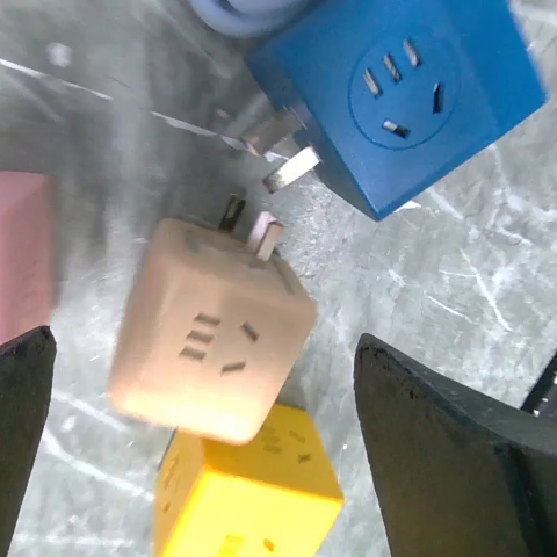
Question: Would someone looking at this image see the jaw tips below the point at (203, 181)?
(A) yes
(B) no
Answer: A

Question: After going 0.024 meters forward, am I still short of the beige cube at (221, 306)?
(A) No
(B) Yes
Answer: A

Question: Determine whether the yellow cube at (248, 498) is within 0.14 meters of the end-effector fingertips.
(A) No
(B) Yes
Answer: B

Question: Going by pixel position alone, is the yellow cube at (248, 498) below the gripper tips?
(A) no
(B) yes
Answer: B

